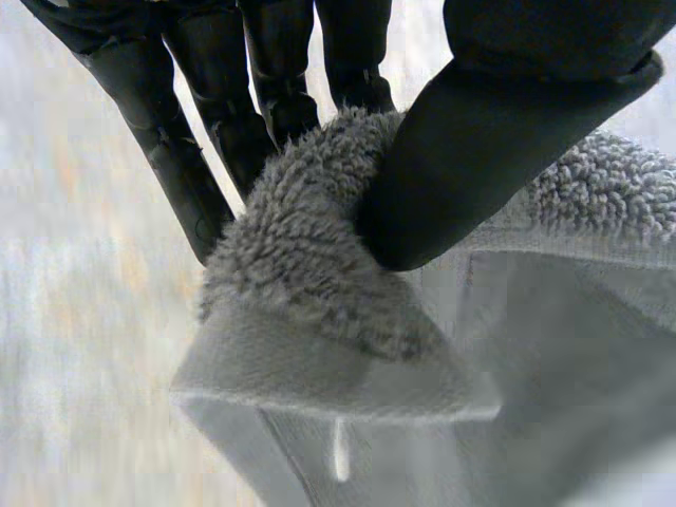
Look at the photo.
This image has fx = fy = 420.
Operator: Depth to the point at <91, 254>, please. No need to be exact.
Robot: About 51 cm
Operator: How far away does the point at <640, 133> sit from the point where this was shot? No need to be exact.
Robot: About 68 cm
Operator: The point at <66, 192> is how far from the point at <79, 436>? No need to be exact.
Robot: About 29 cm
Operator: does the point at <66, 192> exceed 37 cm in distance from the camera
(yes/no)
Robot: Yes
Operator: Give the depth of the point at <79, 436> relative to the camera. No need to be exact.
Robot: About 47 cm
